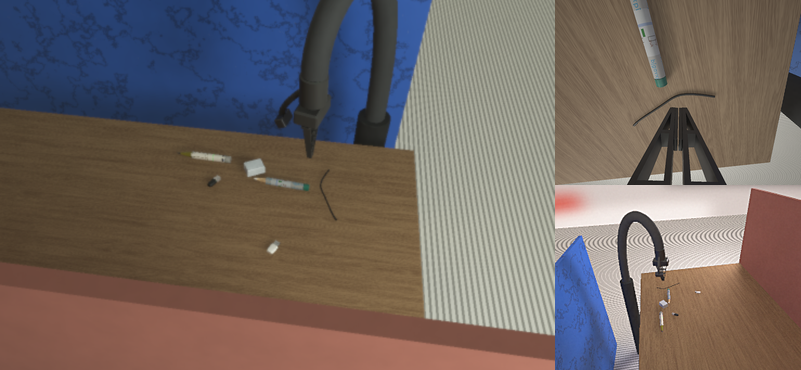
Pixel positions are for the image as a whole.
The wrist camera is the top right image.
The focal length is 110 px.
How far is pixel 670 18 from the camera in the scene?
0.14 metres

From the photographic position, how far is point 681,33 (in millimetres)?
144

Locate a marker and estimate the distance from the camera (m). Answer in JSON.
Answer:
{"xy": [649, 40], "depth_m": 0.134}

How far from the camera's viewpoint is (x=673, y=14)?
134 millimetres

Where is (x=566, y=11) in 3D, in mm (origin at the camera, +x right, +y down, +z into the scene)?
(-133, -96, 136)

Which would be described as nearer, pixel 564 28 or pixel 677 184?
pixel 564 28

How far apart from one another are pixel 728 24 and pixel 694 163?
0.975 feet

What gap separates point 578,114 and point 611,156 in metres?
0.14

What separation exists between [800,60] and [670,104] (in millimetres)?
648

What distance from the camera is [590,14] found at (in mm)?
137

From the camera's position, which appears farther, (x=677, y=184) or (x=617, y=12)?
(x=677, y=184)

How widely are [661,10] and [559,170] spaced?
48.2cm

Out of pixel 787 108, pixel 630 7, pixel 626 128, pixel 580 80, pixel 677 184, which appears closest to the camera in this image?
pixel 630 7

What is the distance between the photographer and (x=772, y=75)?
0.17 meters

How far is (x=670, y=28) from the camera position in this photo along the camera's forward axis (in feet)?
0.46

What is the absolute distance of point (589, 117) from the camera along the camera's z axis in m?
0.22

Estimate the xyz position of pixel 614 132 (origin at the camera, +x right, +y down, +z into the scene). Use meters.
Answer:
(-0.132, 0.082, 0.237)

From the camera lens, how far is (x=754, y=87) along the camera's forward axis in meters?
0.18
